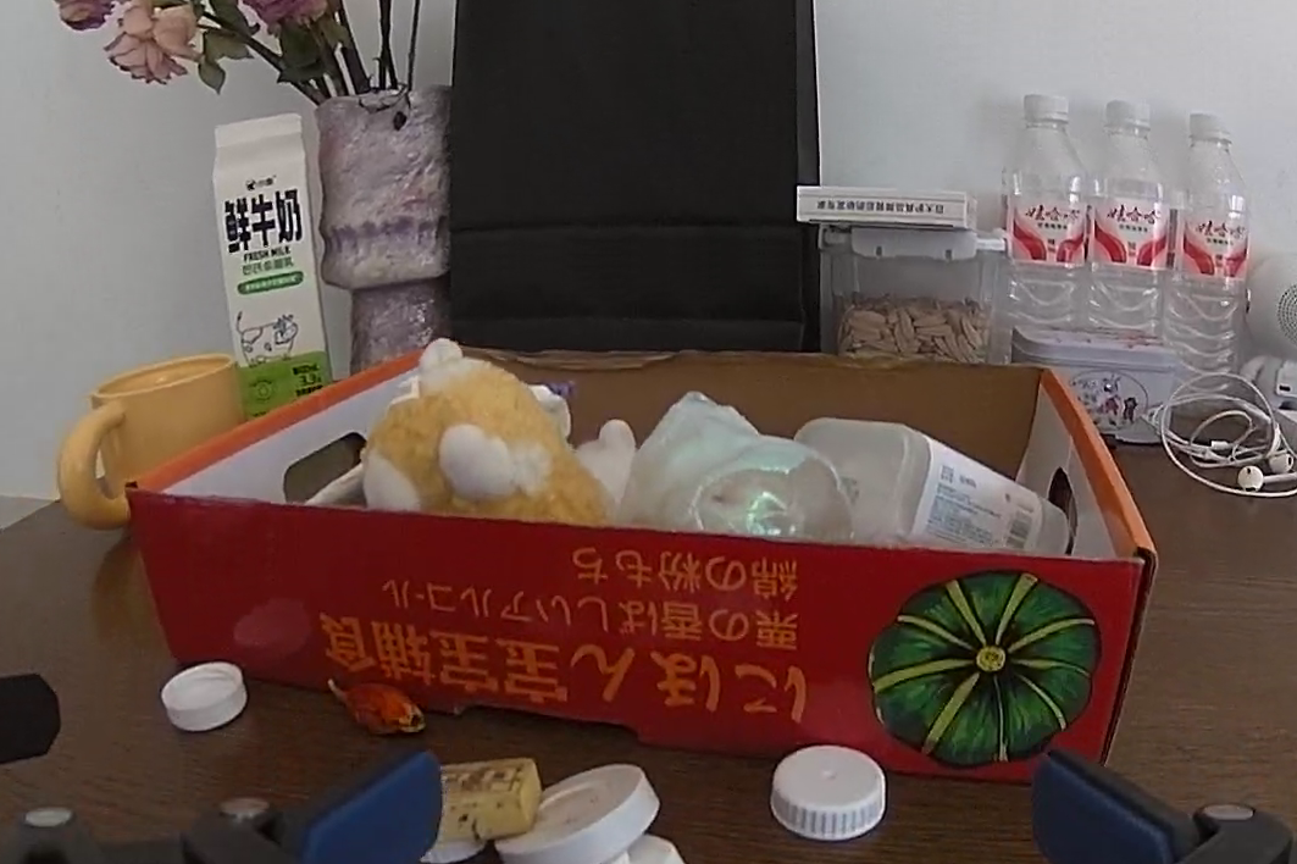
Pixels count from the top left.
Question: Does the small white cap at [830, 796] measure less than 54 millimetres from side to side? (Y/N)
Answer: Y.

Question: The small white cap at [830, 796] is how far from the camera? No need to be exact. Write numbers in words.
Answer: Two hundred twenty-one millimetres.

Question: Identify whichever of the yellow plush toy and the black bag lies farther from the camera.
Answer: The black bag.

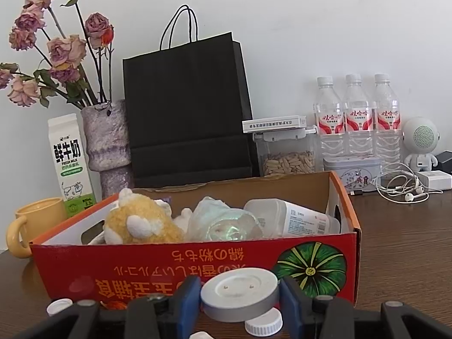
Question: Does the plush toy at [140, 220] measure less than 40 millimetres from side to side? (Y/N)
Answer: N.

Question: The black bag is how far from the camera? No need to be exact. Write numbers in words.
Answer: Five hundred ninety-seven millimetres.

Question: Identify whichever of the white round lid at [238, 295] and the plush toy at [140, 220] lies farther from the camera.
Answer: The plush toy.

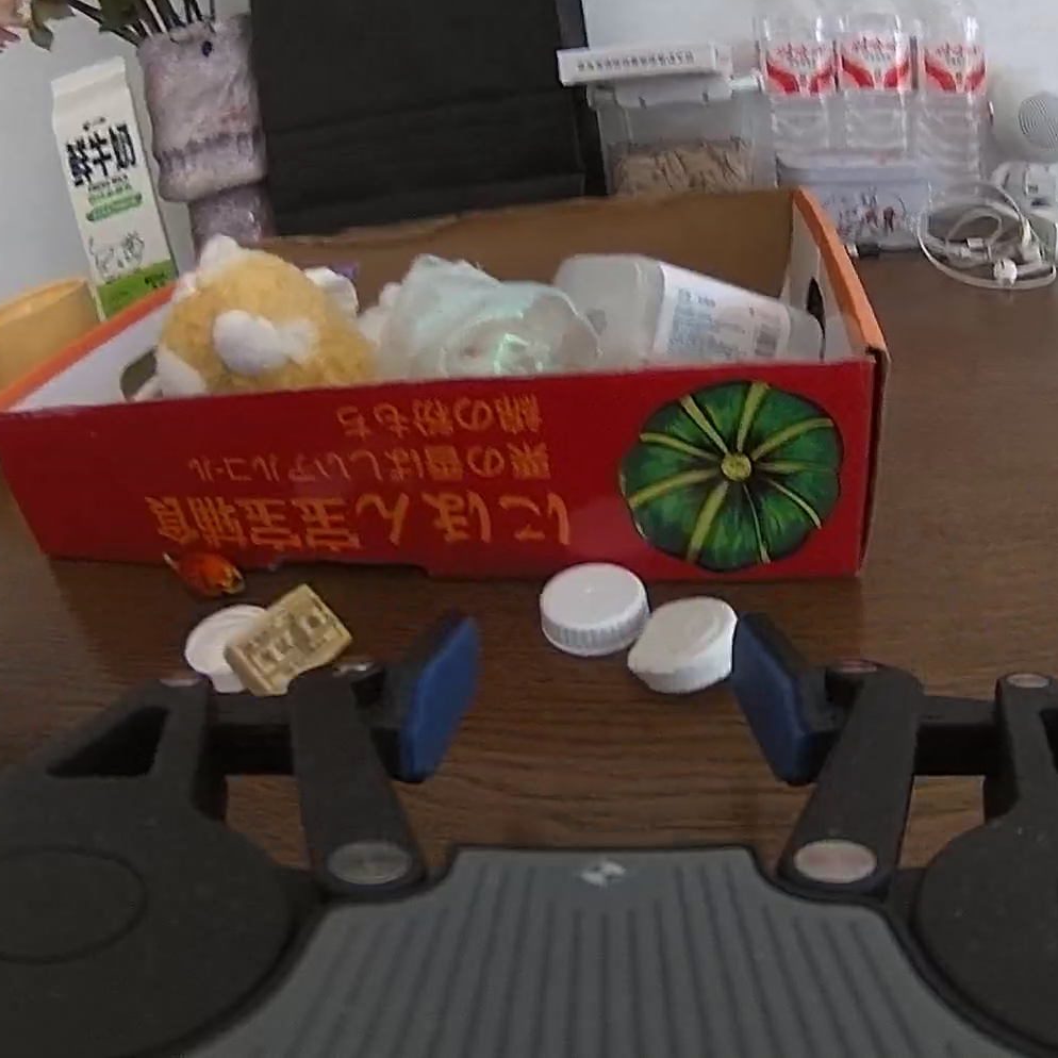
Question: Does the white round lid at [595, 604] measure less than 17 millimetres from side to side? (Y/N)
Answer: N.

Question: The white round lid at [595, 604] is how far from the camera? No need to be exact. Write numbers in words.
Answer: Two hundred eleven millimetres.

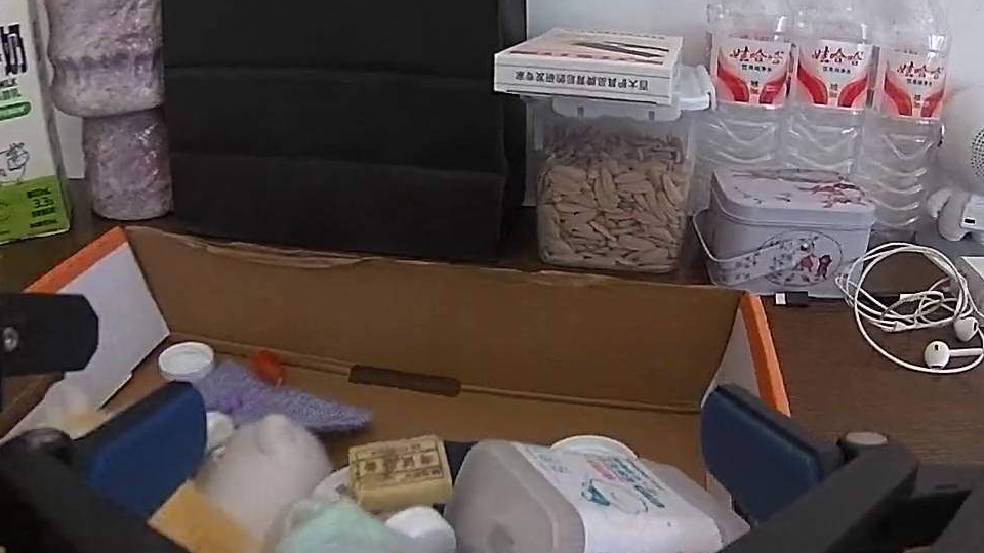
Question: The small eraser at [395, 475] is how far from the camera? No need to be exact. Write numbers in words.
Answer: Two hundred thirty millimetres.

